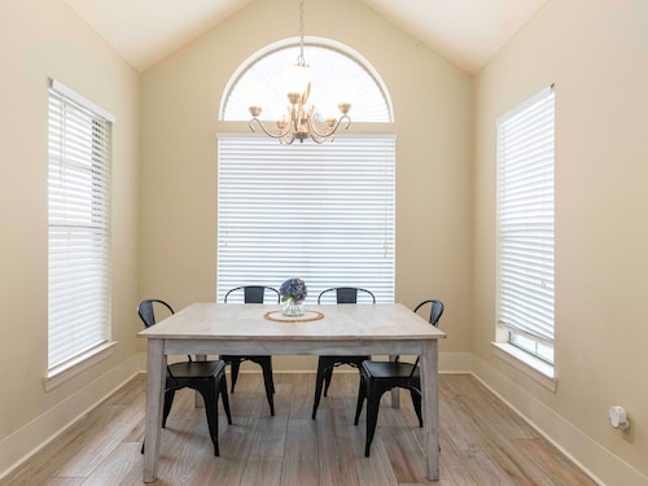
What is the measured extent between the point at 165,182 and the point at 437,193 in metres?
2.56

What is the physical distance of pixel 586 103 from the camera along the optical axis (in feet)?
8.46

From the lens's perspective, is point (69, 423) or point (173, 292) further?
point (173, 292)

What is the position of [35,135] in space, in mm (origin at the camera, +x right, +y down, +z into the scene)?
(-1710, -637, 2601)

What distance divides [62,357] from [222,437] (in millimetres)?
1225

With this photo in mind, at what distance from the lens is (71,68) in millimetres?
2998

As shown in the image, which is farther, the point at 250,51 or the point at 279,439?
the point at 250,51

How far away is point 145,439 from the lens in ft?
7.42

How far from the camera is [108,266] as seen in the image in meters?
3.61

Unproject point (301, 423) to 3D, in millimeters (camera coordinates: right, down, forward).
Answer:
(-158, 1227, 3052)

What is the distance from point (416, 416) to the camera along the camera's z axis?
3.16 m

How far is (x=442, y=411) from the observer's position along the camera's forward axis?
333 centimetres

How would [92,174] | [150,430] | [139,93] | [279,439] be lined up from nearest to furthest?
1. [150,430]
2. [279,439]
3. [92,174]
4. [139,93]

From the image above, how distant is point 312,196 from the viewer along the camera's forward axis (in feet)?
14.2

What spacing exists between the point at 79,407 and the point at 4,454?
772 mm

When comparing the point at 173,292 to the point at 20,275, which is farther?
the point at 173,292

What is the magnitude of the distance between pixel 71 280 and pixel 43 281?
0.42 meters

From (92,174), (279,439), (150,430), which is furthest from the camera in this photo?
(92,174)

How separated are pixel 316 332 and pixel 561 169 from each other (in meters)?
1.80

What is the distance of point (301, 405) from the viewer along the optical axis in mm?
3399

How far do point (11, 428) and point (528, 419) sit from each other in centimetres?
319

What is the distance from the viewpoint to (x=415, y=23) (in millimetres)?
4055

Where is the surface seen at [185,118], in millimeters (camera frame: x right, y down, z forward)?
(-1297, -1164, 4179)
